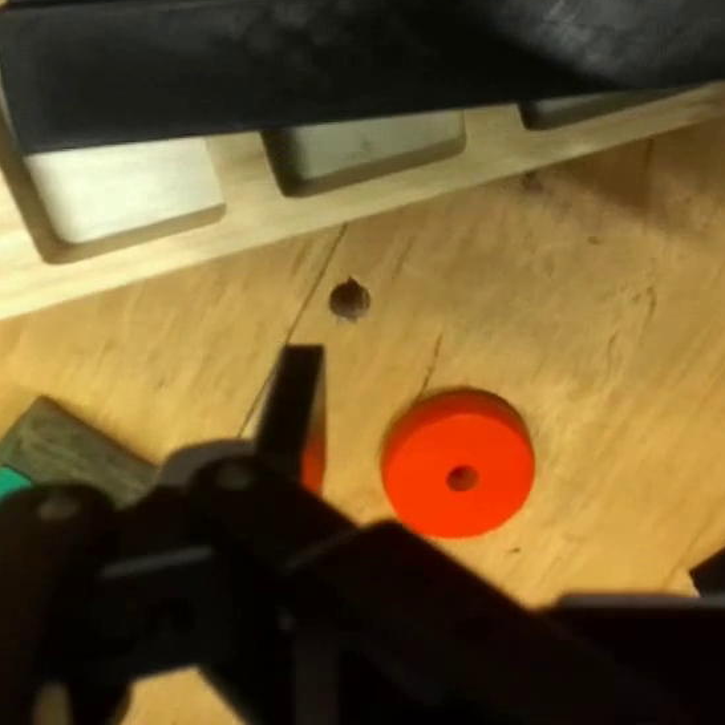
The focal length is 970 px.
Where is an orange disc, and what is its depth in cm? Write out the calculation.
Location: (458, 448)
Endpoints: (383, 483), (530, 446)
Size in the image = √((530 − 383)² + (483 − 446)²) = 152 px
True size ≈ 3.6 cm
Distance = focal length × true size ÷ size in the image = 970 × 3.6 ÷ 152 = 23.0 cm
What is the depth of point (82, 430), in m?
0.23
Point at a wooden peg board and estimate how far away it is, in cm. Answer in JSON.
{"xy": [9, 202], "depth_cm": 19.3}
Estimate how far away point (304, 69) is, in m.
0.17
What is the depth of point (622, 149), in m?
0.21
